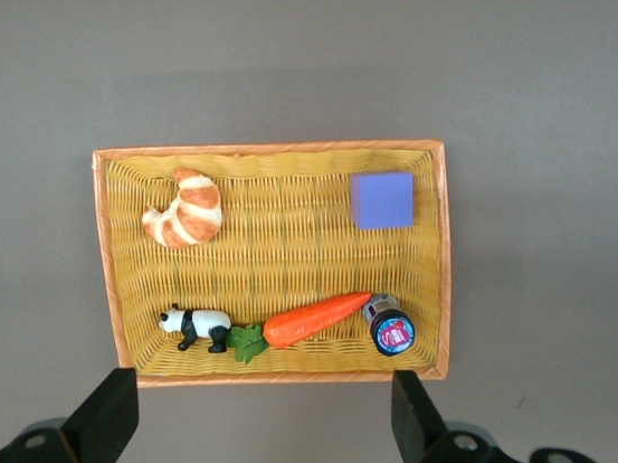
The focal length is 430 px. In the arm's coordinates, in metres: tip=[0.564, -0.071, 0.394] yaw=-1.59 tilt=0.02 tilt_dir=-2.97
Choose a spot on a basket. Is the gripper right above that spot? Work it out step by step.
Basket: pixel (290, 249)
Where the gripper would land: (282, 246)
Error right in the image: about 0.009 m
Error up in the image: about -0.004 m
Image right, in the arm's axes = (cos(yaw), sin(yaw)) = (cos(-1.59), sin(-1.59)) = (-0.019, -1.000)
Image up, in the arm's axes = (-sin(yaw), cos(yaw)) = (1.000, -0.019)
Move = error right * image right + error up * image up = 0.009 * (-0.019, -1.000) + (-0.004) * (1.000, -0.019) = (-0.004, -0.009) m
Target = tip + move = (0.564, -0.071) + (-0.004, -0.009) = (0.560, -0.080) m
Length of the move = sqrt((-0.004)^2 + (-0.009)^2) = 0.010 m
Lined up (within 0.02 m)? 0.010 < 0.02, so yes
